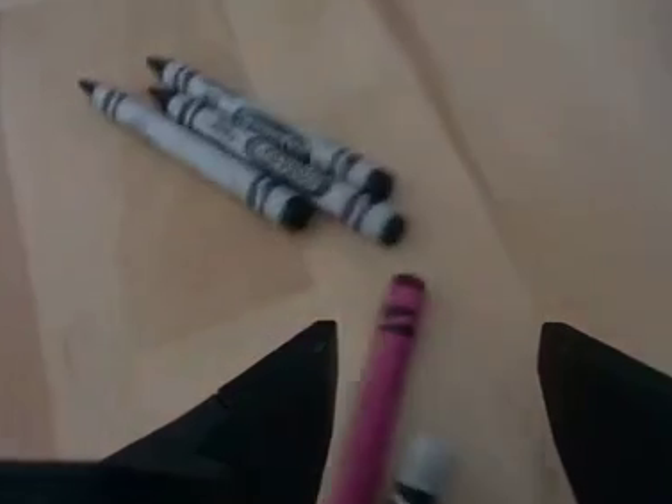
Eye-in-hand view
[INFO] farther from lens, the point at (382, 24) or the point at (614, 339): point at (382, 24)
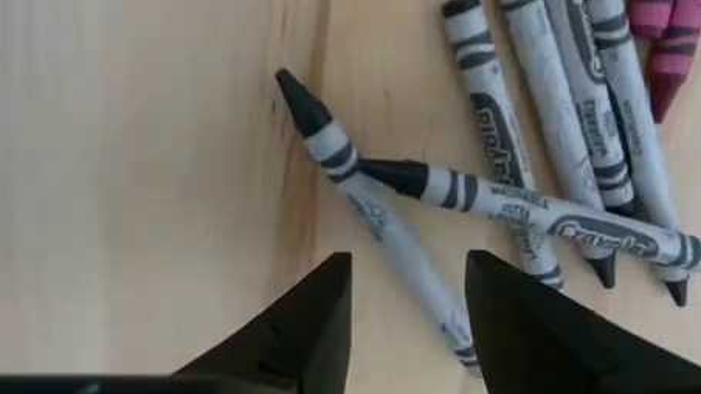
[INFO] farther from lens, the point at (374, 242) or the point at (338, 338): point at (374, 242)
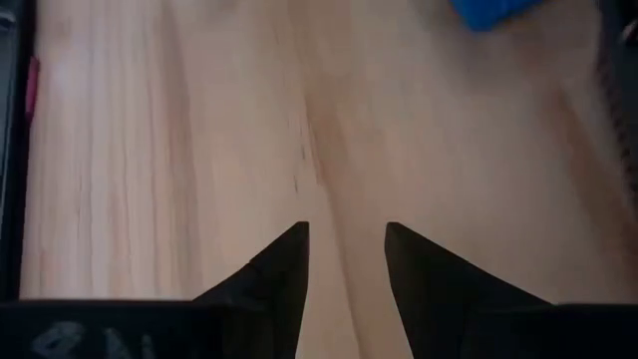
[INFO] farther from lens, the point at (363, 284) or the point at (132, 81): point at (132, 81)
